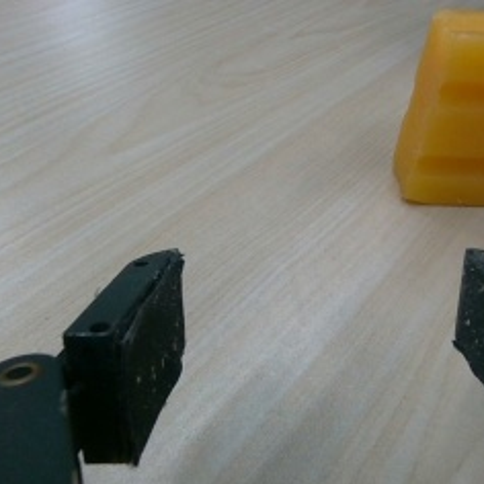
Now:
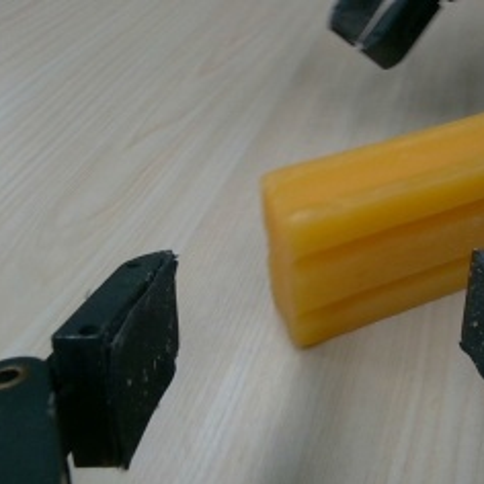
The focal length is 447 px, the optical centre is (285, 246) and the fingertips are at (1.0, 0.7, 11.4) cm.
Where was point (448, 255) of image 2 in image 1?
out of view
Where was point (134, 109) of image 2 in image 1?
[302, 16]
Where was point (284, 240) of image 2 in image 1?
[439, 62]
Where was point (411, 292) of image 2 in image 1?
out of view
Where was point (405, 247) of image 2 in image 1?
out of view
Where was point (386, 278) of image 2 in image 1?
out of view
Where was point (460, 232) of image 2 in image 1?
out of view
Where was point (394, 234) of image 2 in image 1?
out of view
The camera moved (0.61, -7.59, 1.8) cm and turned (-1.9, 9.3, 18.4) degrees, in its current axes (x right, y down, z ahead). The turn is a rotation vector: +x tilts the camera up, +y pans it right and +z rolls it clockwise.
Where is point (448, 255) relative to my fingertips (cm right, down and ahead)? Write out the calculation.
Same point in image 1: out of view, so can't triangulate
Estimated depth ≈ 16.7 cm
Right of the camera = (x − centre x) × depth / focal length = (448 − 285) × 16.7 / 447 = 6.1 cm
Down from the camera = (y − centre y) × depth / focal length = (255 − 246) × 16.7 / 447 = 0.3 cm
From the fingertips = (right, down, depth) − fingertips = (6.1, 0.3, 16.7) − (1.0, 0.7, 11.4) = (5.1, -0.4, 5.3) cm
Would closing now pinch that exact spot? no
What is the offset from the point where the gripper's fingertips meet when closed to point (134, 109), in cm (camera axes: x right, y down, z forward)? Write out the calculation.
Same point in image 1: (302, 16)
Lens distortion: small
Corrected for the turn = (302, 16) rotated by (1.9, -9.3, -18.4) degrees = (151, 11)
Shift in y = 11 − 109 = -98 px
Pixels from centre = 11 − 246 = -235 px
Depth = (focal length × move down − pixels from centre × move ahead) / shift = (447 × (-7.59) − (-235) × 1.8) / (-98) = (-3392.73 − (-423)) / (-98) = -2969.73 / (-98) = 30.3 cm
Right of the camera = (x − centre x) × depth / focal length = (134 − 285) × 30.3 / 447 = -10.2 cm
Down from the camera = (y − centre y) × depth / focal length = (109 − 246) × 30.3 / 447 = -9.3 cm
From the fingertips = (right, down, depth) − fingertips = (-10.2, -9.3, 30.3) − (1.0, 0.7, 11.4) = (-11.2, -10.0, 18.9) cm
Would closing now pinch that exact spot? no
